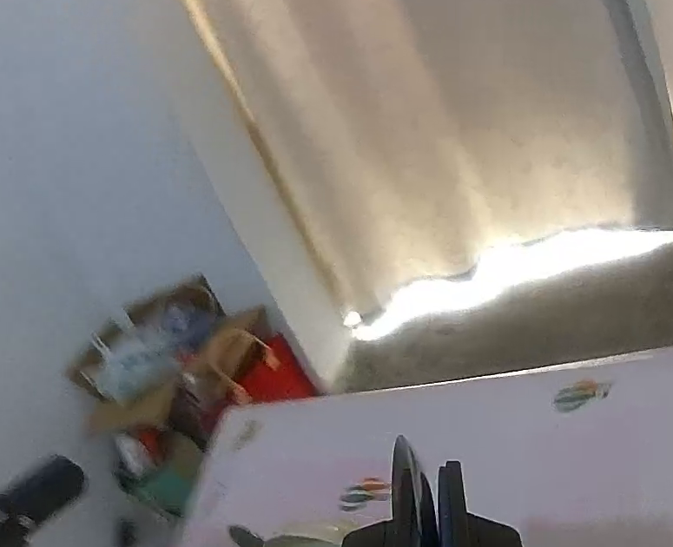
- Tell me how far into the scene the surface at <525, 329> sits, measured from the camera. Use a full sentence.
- The photo places the surface at <525, 329> at a depth of 1.45 m.
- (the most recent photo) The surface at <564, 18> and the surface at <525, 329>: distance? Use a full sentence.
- The actual distance between the surface at <564, 18> and the surface at <525, 329> is close to 0.90 m.
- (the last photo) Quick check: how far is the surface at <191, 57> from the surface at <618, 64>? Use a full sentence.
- The 3D distance between the surface at <191, 57> and the surface at <618, 64> comes to 1.20 m.
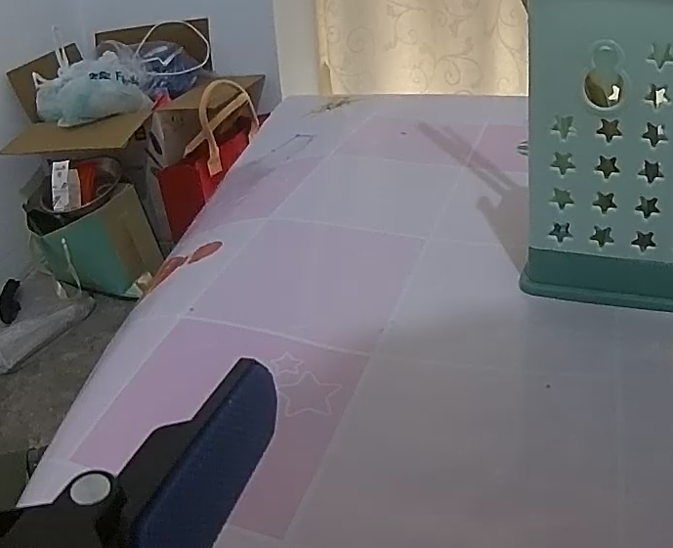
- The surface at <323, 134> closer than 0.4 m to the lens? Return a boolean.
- false
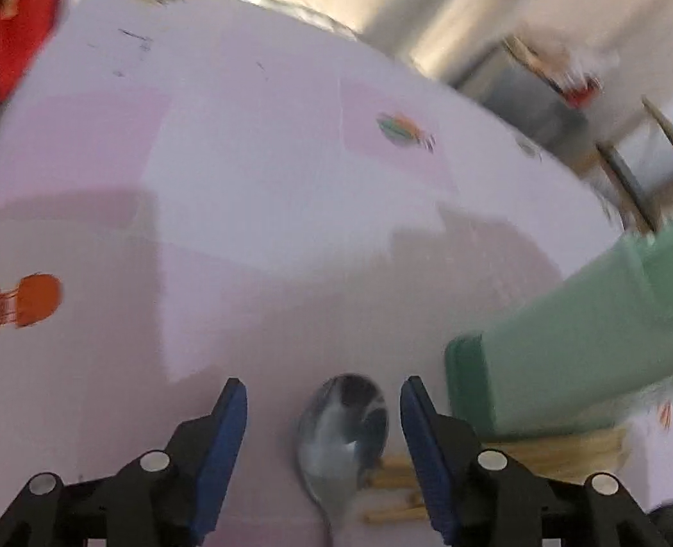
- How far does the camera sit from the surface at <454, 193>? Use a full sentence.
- The depth of the surface at <454, 193> is 0.27 m.
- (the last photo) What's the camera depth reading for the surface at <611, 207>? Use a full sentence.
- The distance between the lens and the surface at <611, 207> is 0.52 m.
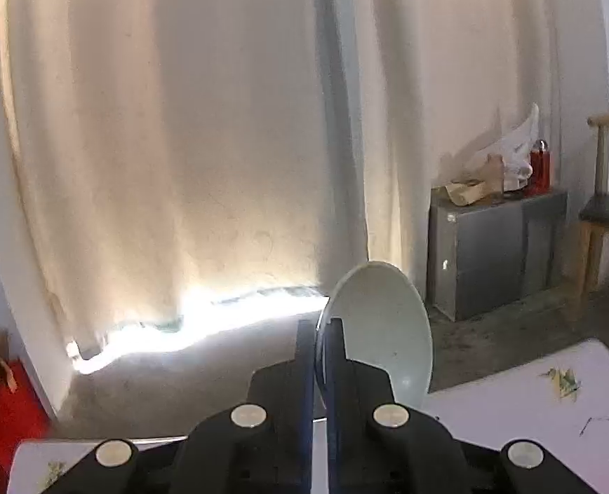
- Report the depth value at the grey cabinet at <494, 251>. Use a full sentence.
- In this image, the depth of the grey cabinet at <494, 251> is roughly 1.42 m.
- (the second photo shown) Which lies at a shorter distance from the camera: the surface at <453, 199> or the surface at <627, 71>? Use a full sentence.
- Of the surface at <453, 199> and the surface at <627, 71>, the camera is closer to the surface at <627, 71>.
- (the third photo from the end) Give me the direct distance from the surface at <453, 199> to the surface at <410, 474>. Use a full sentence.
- The Euclidean distance from the surface at <453, 199> to the surface at <410, 474> measures 0.21 m.
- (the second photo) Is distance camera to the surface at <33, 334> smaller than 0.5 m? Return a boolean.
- false
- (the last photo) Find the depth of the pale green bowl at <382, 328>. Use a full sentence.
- The pale green bowl at <382, 328> sits 0.15 m from the camera.
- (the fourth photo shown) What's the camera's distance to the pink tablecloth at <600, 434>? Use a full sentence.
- The distance between the lens and the pink tablecloth at <600, 434> is 0.32 m.
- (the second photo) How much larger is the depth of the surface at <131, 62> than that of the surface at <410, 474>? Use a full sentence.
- The difference in camera distance, the surface at <131, 62> minus the surface at <410, 474>, is 1.04 m.
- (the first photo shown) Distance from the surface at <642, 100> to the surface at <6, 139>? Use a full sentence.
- The surface at <642, 100> lies at a distance from the surface at <6, 139> of about 1.96 m.
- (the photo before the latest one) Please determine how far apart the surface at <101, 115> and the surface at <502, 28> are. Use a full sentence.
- The real-world distance between the surface at <101, 115> and the surface at <502, 28> is approximately 1.56 m.
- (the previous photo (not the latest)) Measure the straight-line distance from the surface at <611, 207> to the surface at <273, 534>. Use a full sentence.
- The surface at <273, 534> lies at a distance from the surface at <611, 207> of about 0.66 m.
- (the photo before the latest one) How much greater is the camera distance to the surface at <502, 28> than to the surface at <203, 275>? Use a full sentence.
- The range offset of the surface at <502, 28> beyond the surface at <203, 275> is 1.06 m.
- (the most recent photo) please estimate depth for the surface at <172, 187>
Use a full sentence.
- Seen from the camera, the surface at <172, 187> lies at a depth of 1.42 m.
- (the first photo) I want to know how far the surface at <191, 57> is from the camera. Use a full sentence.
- The surface at <191, 57> sits 1.46 m from the camera.
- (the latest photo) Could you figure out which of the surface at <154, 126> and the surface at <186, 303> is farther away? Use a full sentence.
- Out of the surface at <154, 126> and the surface at <186, 303>, the one further from the camera is the surface at <186, 303>.
